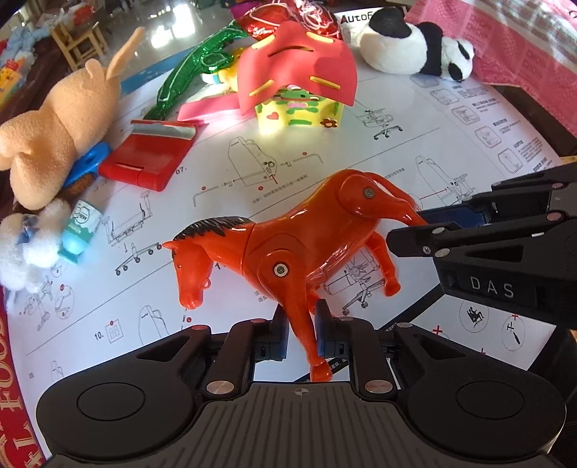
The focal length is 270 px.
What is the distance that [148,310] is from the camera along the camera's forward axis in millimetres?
183

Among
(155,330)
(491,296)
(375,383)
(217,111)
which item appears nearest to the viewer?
(375,383)

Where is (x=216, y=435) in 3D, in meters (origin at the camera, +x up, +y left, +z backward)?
(-0.039, 0.017, -0.043)

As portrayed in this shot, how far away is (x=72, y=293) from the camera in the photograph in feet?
0.615

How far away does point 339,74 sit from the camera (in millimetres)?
164

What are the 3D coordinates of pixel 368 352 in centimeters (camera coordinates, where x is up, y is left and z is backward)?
(-3.3, -2.1, -7.6)

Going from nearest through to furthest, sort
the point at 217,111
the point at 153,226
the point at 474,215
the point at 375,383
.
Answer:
1. the point at 375,383
2. the point at 474,215
3. the point at 153,226
4. the point at 217,111

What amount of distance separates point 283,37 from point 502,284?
0.659 ft

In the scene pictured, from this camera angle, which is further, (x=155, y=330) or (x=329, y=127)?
(x=329, y=127)

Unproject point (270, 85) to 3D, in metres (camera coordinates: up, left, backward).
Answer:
(0.107, 0.020, -0.158)

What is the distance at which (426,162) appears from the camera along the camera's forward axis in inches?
9.04

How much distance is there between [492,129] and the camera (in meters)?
0.256

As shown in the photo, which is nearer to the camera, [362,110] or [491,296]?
[491,296]

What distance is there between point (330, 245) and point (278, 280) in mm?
33

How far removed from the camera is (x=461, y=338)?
0.168 metres

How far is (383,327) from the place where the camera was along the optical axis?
0.176 metres

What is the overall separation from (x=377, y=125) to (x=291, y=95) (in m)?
0.100

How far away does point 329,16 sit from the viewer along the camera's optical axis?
0.839 ft

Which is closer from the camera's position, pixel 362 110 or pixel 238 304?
pixel 238 304

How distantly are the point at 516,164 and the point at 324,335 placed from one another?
0.310 meters

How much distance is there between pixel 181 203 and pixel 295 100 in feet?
0.439

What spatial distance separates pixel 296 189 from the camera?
0.220m

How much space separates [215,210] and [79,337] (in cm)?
17.8
